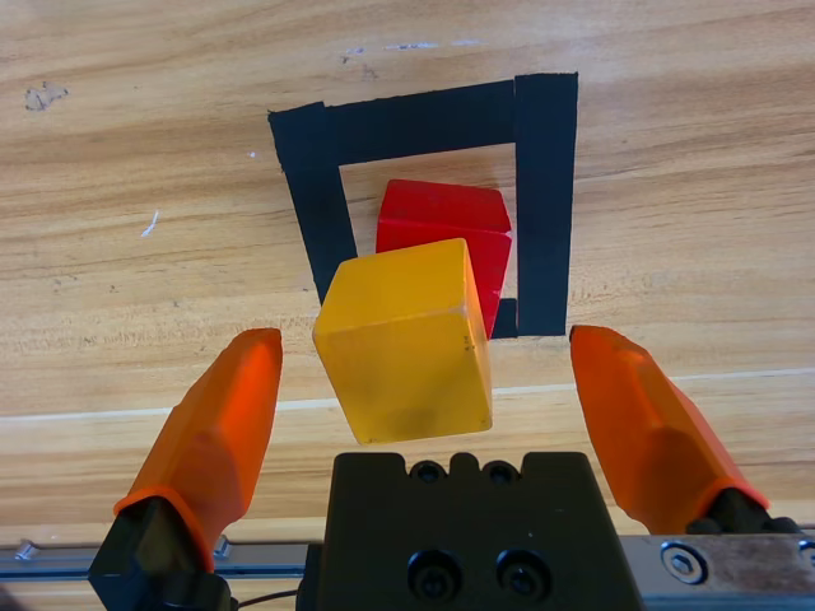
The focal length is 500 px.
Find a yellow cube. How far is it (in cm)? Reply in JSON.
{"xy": [400, 337], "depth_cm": 11.9}
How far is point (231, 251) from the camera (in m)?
0.199
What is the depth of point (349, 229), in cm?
19.1
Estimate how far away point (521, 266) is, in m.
0.196
